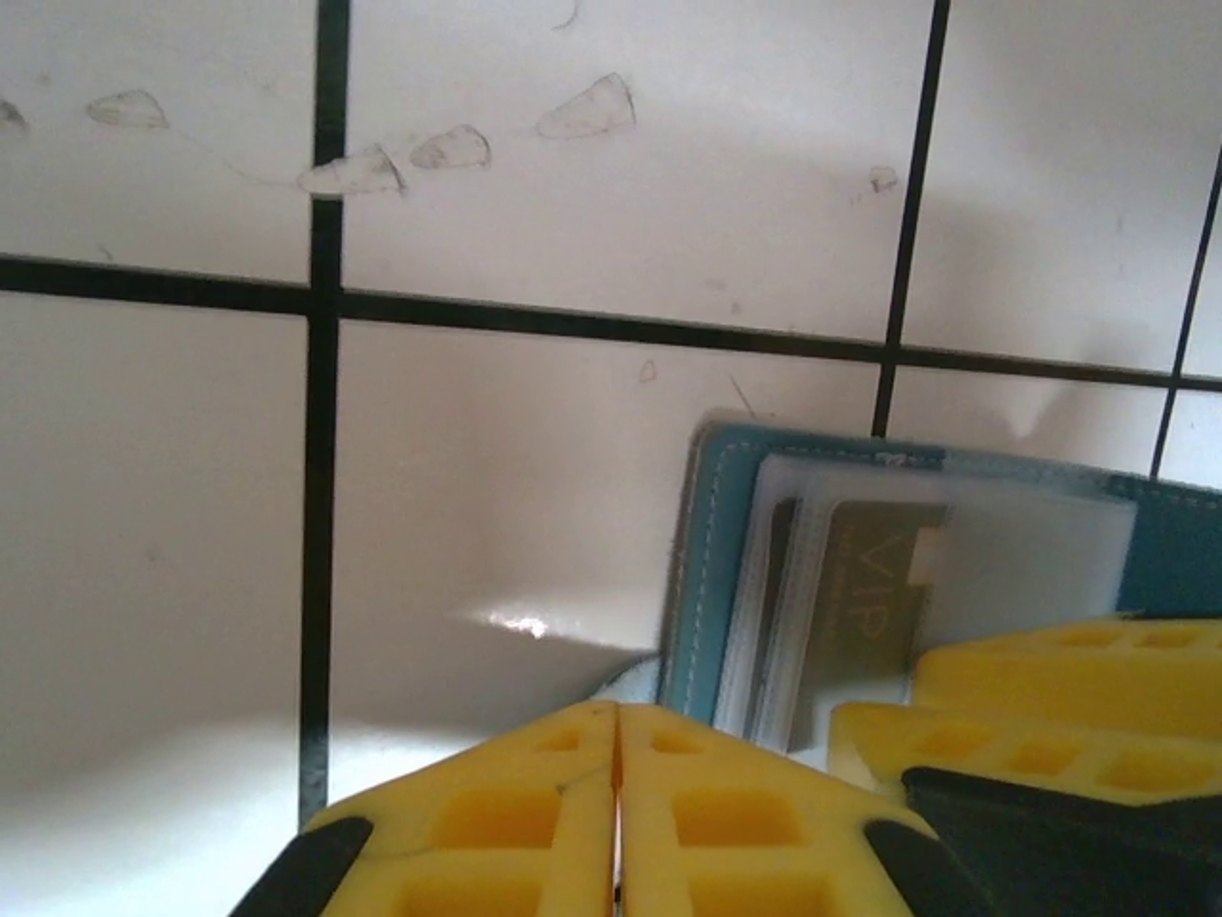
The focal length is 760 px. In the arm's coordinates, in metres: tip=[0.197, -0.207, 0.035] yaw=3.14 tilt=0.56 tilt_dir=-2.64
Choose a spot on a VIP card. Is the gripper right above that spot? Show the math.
VIP card: pixel (869, 602)
Going straight down, the gripper lands at: (531, 651)
Error right in the image ≈ 0.059 m
Error up in the image ≈ 0.001 m
Image right, in the arm's axes = (cos(yaw), sin(yaw)) = (cos(3.14), sin(3.14)) = (-1.000, 0.002)
Image up, in the arm's axes = (-sin(yaw), cos(yaw)) = (-0.002, -1.000)
Move = error right × image right + error up × image up = 0.059 × (-1.000, 0.002) + 0.001 × (-0.002, -1.000) = (-0.059, -0.001) m
Target = tip + move = (0.197, -0.207) + (-0.059, -0.001) = (0.138, -0.208) m
Distance to move = √((-0.059)² + (-0.001)²) = 0.059 m
Lined up (within 0.02 m)? 0.059 ≥ 0.02, so no
